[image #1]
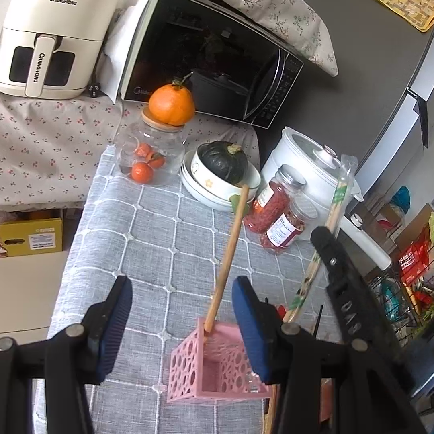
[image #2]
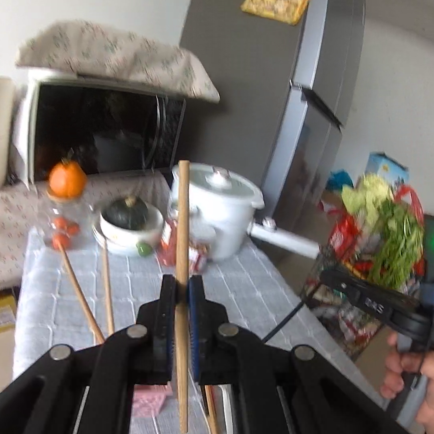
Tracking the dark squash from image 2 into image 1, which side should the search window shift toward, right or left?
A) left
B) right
B
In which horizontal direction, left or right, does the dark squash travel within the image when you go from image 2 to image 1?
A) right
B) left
A
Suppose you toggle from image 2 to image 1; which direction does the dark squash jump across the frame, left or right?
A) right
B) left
A
